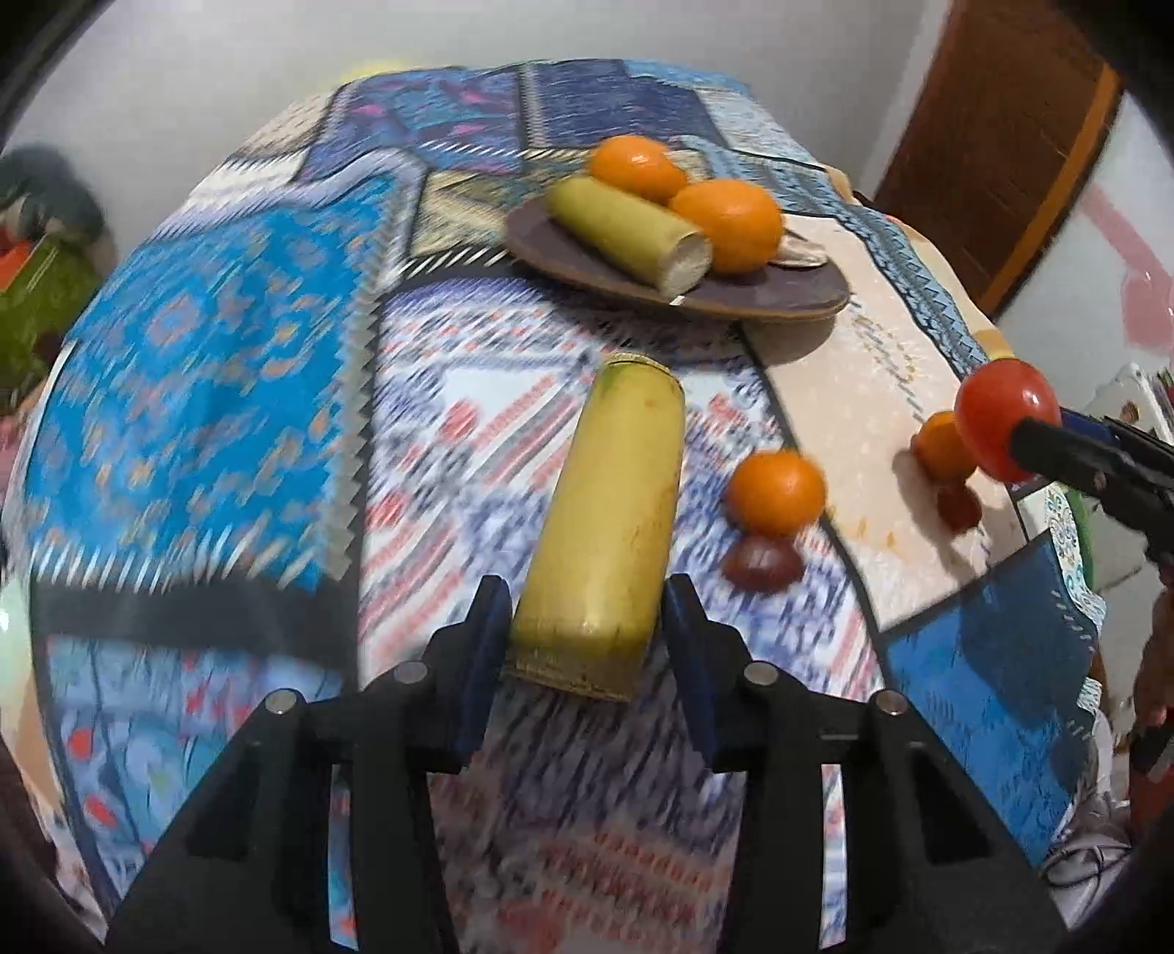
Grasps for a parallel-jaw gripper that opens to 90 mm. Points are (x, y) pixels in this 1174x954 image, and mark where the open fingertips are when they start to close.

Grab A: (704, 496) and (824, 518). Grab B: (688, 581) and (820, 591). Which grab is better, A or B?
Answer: A

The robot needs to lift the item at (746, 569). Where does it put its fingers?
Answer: [[714, 463], [833, 561]]

